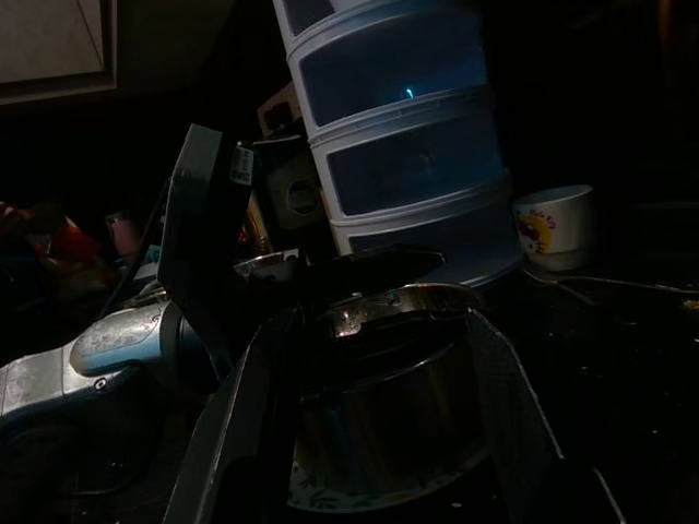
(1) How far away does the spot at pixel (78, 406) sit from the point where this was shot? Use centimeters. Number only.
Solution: 19.6
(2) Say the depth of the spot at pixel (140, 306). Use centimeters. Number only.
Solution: 23.2
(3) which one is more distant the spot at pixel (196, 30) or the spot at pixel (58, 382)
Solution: spot at pixel (196, 30)
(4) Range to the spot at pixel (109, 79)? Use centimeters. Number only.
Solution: 104.4
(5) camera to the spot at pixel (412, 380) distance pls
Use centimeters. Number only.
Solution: 21.8
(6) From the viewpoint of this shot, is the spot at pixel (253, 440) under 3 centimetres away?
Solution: nope
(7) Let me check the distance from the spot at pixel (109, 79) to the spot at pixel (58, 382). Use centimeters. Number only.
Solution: 105.2
